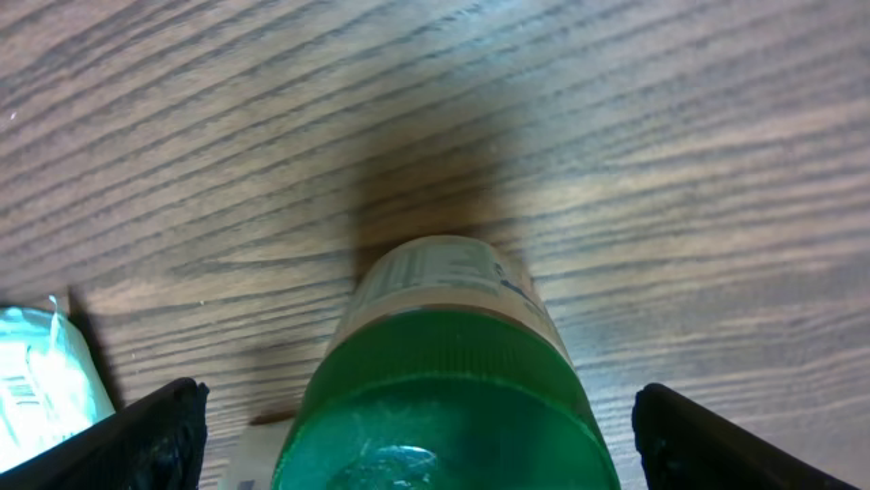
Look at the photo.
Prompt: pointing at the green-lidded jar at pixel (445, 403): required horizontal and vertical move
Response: 0.3 centimetres to the right and 1.9 centimetres up in the end effector's frame.

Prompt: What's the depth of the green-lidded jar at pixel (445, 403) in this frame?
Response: Roughly 7.0 centimetres.

